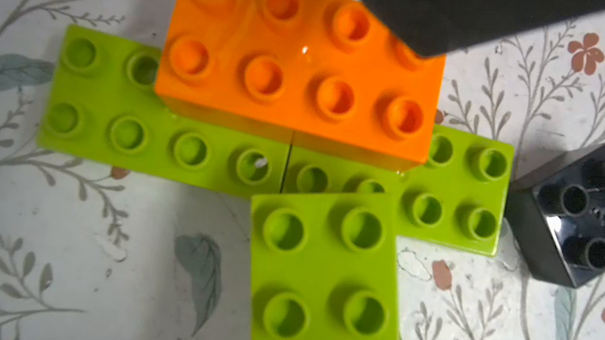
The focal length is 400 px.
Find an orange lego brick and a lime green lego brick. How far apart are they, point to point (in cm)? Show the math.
Orange lego brick: at (280, 59), depth ≈ 9.2 cm
Lime green lego brick: at (324, 251), depth ≈ 8.5 cm
Difference in the image plane ≈ 4.2 cm
Depth difference = 9.2 − 8.5 = 0.7 cm
Total distance = √(difference in the image plane² + depth difference²) = √(4.2² + 0.7²) = 4.3 cm
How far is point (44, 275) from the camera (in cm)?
11.4
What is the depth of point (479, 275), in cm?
12.8
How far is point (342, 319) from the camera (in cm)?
8.4
